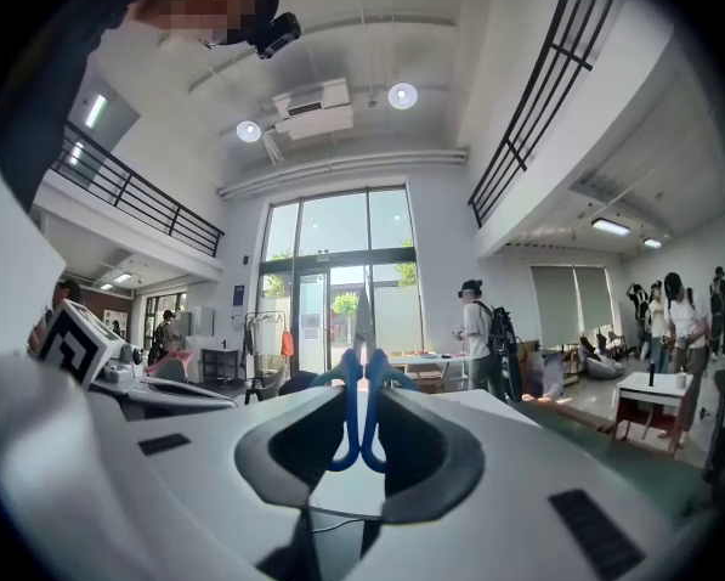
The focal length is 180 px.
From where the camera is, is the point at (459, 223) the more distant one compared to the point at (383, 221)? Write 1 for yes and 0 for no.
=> 0
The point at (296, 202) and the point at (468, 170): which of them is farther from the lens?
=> The point at (296, 202) is farther.
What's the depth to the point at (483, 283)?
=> It's about 2.98 m away.
